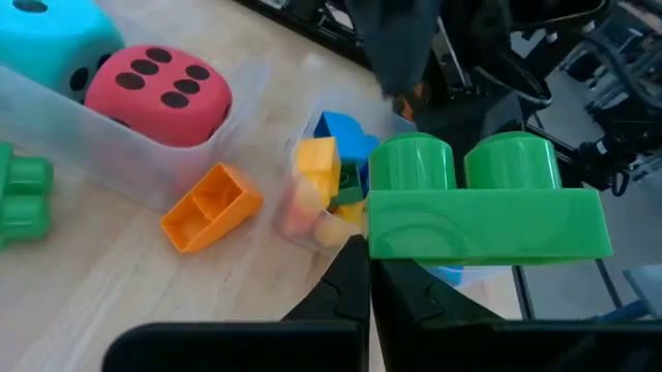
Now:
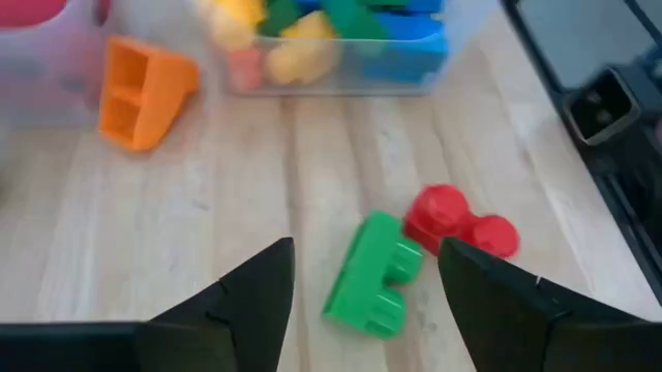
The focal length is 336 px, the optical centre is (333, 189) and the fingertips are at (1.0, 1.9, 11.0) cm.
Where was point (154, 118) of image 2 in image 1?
[213, 232]
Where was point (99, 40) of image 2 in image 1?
[208, 161]
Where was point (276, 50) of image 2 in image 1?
[329, 221]
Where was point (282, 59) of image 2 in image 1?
[331, 229]
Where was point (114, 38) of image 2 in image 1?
[221, 165]
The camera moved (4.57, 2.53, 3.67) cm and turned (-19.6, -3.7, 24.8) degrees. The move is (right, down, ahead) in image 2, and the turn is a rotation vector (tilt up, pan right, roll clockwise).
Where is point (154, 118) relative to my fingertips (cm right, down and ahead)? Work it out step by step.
Same point in image 1: (213, 232)
Lens distortion: small
Without the rotation = (213, 232) rotated by (19.6, 3.7, -24.8) degrees = (241, 161)
Shift in x = 241 - 154 = 87 px
Pixels from centre = 241 - 333 = -92 px
Depth = (focal length * move right - pixels from centre * move ahead) / shift = (336 * 4.57 - (-92) * 3.67) / 87 = (1535.52 - (-337.64)) / 87 = 1873.16 / 87 = 21.5 cm
Right of the camera = (x - centre x) * depth / focal length = (154 - 333) * 21.5 / 336 = -11.5 cm
Down from the camera = (y - centre y) * depth / focal length = (118 - 189) * 21.5 / 336 = -4.5 cm
From the fingertips = (right, down, depth) - fingertips = (-11.5, -4.5, 21.5) - (1.0, 1.9, 11.0) = (-12.5, -6.4, 10.5) cm
Between the fingers? no
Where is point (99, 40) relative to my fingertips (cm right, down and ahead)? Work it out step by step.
Same point in image 1: (208, 161)
Lens distortion: small
Without the rotation = (208, 161) rotated by (19.6, 3.7, -24.8) degrees = (199, 98)
Shift in x = 199 - 99 = 100 px
Pixels from centre = 199 - 333 = -134 px
Depth = (focal length * move right - pixels from centre * move ahead) / shift = (336 * 4.57 - (-134) * 3.67) / 100 = (1535.52 - (-491.78)) / 100 = 2027.3 / 100 = 20.3 cm
Right of the camera: about -14.3 cm
Down from the camera: about -9.1 cm
From the fingertips = (right, down, depth) - fingertips = (-14.3, -9.1, 20.3) - (1.0, 1.9, 11.0) = (-15.3, -11.0, 9.3) cm
Between the fingers? no
